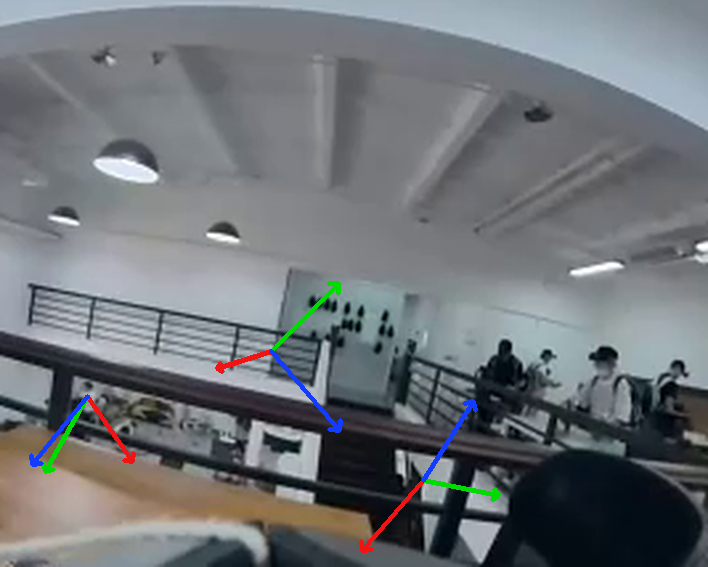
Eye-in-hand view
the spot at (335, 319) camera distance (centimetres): 697
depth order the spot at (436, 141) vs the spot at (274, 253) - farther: spot at (274, 253)
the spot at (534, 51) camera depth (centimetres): 117
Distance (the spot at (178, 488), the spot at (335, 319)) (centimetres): 615
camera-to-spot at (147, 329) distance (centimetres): 640
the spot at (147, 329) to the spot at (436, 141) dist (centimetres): 547
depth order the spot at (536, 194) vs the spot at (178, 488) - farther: spot at (536, 194)
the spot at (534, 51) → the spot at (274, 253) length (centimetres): 582
